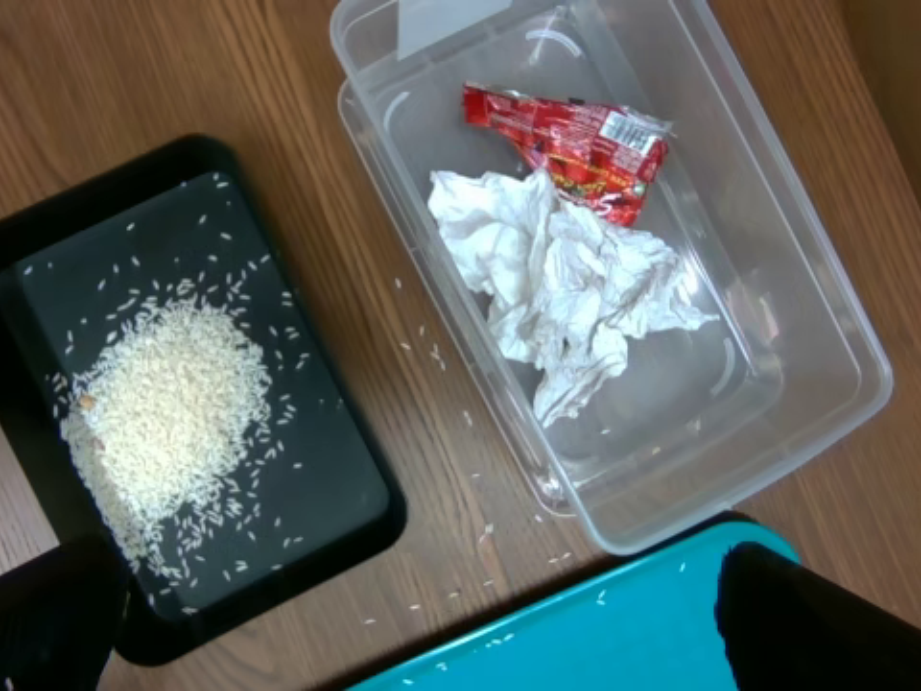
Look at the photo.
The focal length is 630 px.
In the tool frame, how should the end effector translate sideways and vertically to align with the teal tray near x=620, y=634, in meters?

right by 0.131 meters, down by 0.283 meters

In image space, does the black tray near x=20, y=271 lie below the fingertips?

no

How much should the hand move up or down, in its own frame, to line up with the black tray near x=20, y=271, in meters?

down by 0.056 meters

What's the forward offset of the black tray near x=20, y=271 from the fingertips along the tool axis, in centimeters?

~29.8 centimeters

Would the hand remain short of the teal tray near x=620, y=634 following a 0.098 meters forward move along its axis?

yes

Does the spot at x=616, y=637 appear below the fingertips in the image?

yes

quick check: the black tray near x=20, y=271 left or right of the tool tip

left

